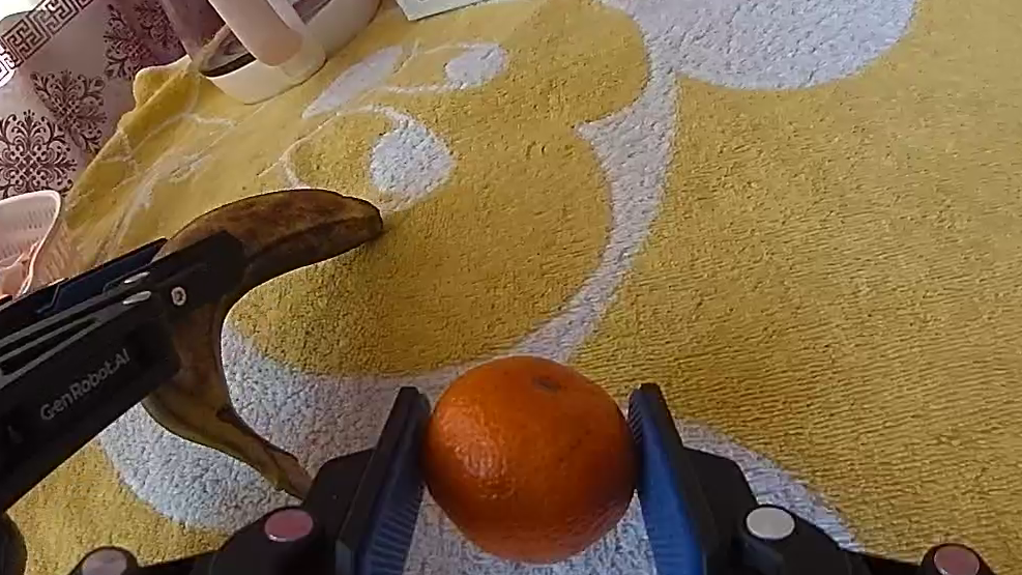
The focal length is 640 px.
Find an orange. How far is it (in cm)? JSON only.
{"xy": [531, 461], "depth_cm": 9.8}
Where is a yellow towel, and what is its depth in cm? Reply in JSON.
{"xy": [968, 208], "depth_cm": 15.1}
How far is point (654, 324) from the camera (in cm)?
17.2
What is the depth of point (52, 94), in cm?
63.9
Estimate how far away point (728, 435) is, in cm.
14.1
